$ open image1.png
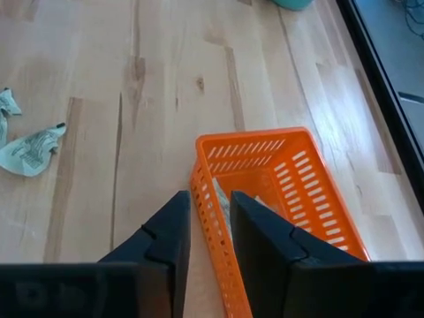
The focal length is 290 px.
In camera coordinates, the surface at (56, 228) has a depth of 197 mm.
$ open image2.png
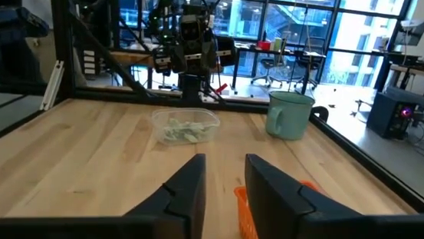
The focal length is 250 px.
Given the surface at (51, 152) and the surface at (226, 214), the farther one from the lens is the surface at (51, 152).
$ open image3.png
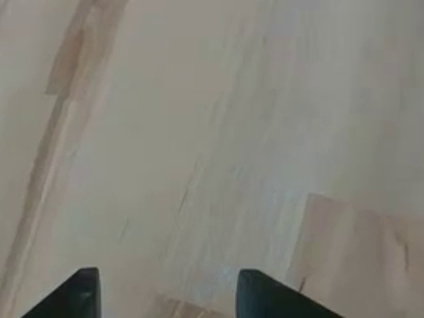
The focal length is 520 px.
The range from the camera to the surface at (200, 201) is 188 mm.
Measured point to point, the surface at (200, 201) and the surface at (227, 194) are 10 mm apart.
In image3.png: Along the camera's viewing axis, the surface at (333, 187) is 186 mm out.
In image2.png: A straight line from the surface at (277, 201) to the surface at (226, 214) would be 286 mm long.
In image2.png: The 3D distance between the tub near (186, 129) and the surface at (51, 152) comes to 251 mm.
